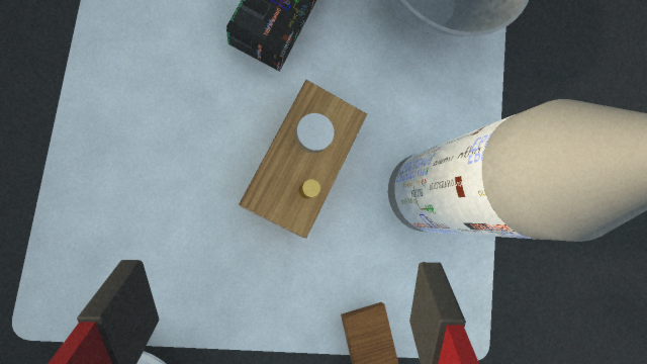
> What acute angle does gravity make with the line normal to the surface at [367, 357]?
Approximately 0°.
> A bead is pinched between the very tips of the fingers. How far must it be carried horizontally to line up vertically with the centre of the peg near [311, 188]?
Approximately 5.5 cm.
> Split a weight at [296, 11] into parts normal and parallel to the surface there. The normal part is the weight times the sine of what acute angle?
Approximately 90°.
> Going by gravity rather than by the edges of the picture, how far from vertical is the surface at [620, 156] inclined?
Approximately 27°.
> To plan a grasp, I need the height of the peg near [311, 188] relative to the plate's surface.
Approximately 1.9 cm.
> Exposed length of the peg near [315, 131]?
Approximately 1.1 cm.
